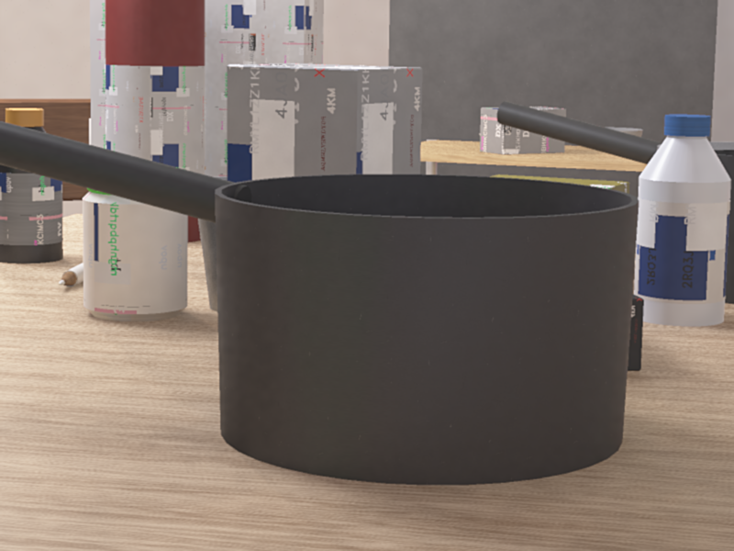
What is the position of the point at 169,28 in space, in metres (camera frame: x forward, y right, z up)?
(1.397, -0.171, 0.213)

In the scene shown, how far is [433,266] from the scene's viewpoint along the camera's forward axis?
674 mm

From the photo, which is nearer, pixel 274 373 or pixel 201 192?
pixel 274 373

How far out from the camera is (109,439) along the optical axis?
29.82 inches

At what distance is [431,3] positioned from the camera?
11.322ft

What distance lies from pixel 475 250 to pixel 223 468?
14.9 cm

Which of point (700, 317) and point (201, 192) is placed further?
point (700, 317)

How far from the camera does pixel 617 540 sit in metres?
0.62

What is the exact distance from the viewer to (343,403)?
691mm

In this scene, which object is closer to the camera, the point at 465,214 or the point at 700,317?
the point at 465,214

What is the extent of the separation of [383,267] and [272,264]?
5.4 cm

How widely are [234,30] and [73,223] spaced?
0.815 feet

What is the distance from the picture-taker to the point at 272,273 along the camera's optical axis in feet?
2.30

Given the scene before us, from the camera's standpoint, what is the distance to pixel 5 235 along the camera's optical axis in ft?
4.25

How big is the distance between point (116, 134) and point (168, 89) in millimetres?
62

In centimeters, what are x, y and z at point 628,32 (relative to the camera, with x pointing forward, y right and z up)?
(338.0, 54.5, 50.7)

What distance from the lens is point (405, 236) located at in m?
0.67
